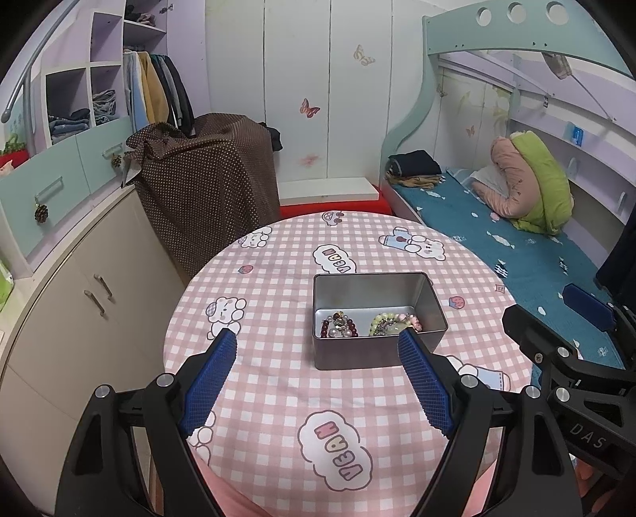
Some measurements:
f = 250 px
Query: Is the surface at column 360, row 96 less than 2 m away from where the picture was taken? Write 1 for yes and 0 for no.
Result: 1
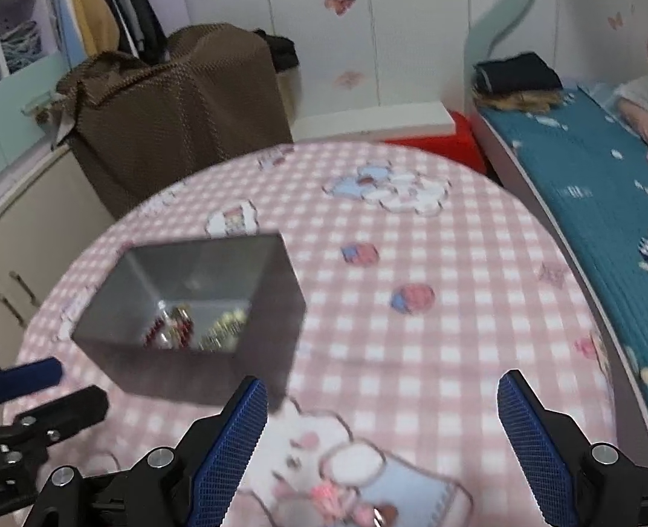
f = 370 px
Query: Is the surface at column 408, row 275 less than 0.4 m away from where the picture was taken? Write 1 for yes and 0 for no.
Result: 1
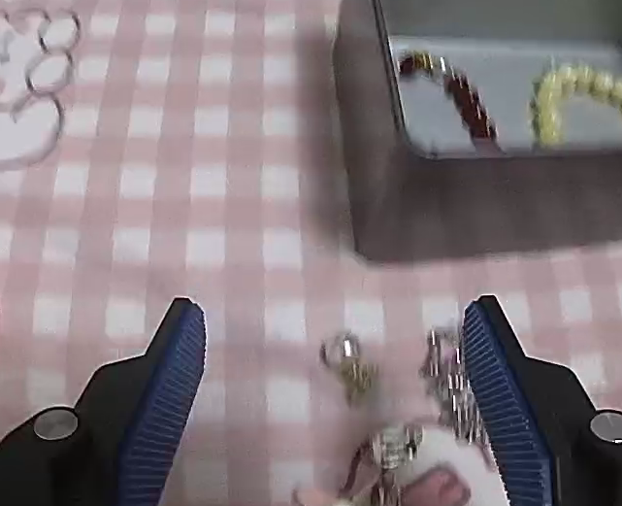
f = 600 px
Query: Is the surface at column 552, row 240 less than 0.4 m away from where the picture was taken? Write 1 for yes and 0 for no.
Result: 1
